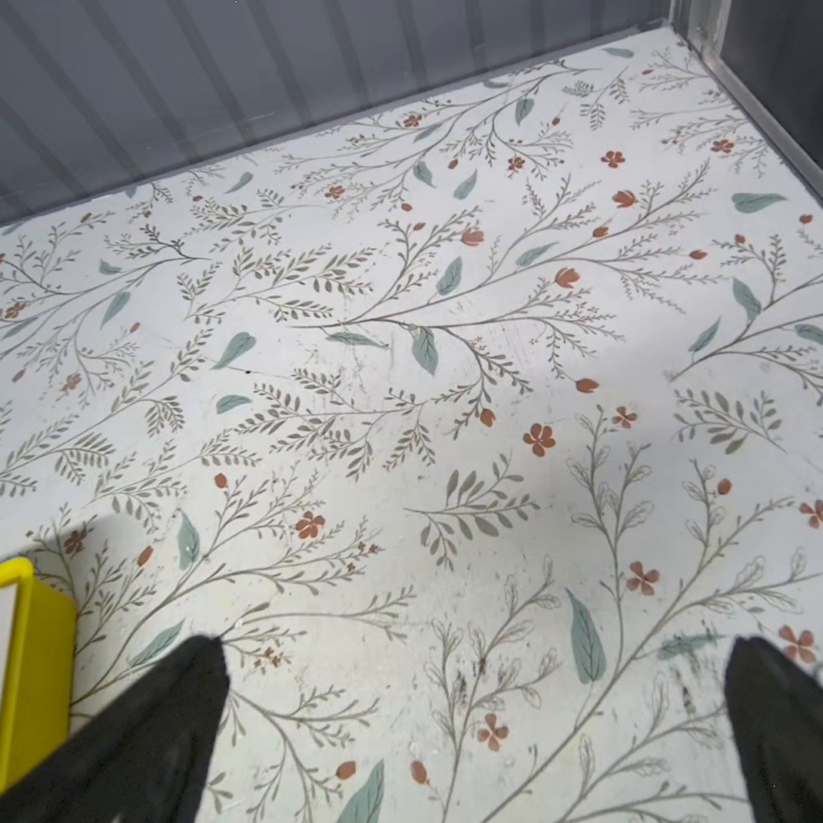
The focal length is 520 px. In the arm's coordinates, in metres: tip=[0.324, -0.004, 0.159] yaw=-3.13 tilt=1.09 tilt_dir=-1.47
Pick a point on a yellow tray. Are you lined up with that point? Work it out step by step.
Yellow tray: at (39, 658)
Going straight down, the gripper lands at: (529, 716)
Gap right in the image ≈ -0.216 m
Gap up in the image ≈ 0.023 m
Image right, in the arm's axes = (cos(yaw), sin(yaw)) = (cos(-3.13), sin(-3.13)) = (-1.000, -0.012)
Image up, in the arm's axes = (-sin(yaw), cos(yaw)) = (0.012, -1.000)
Move = gap right * image right + gap up * image up = -0.216 * (-1.000, -0.012) + 0.023 * (0.012, -1.000) = (0.216, -0.020) m
Target = tip + move = (0.324, -0.004) + (0.216, -0.020) = (0.540, -0.024) m
Length of the move = sqrt(0.216^2 + (-0.020)^2) = 0.217 m
Lined up (within 0.02 m)? 0.217 >= 0.02, so no
